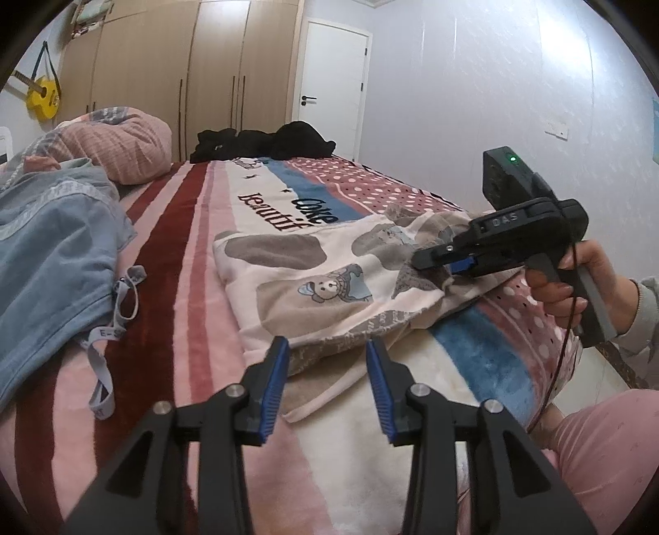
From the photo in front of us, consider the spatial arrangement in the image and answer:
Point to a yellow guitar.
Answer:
(43, 95)

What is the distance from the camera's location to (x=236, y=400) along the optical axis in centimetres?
7.2

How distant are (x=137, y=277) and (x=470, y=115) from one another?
211.2cm

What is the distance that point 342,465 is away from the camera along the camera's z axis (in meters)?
0.117

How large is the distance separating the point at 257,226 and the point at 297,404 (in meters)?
0.293

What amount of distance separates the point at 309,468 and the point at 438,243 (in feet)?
0.990

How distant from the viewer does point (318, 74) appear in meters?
2.067

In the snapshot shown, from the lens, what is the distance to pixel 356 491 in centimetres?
10.3

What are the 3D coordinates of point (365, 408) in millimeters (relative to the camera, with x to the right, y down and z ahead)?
(24, 88, 151)

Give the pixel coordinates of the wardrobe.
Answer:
(173, 74)

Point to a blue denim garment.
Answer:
(50, 247)

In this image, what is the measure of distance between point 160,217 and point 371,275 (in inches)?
16.33

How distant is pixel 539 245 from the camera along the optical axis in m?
0.163

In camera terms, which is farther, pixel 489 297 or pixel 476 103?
pixel 476 103

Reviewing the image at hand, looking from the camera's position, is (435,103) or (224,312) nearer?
(224,312)

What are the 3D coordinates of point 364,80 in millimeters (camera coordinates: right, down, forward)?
(419, -2300, 2270)

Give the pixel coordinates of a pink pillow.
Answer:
(124, 144)

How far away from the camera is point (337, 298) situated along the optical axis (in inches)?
7.89

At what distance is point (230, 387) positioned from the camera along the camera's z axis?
0.077m

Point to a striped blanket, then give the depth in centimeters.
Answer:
[173, 255], 27.8 centimeters

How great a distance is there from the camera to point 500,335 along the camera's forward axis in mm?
208

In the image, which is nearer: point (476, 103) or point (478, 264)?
point (478, 264)
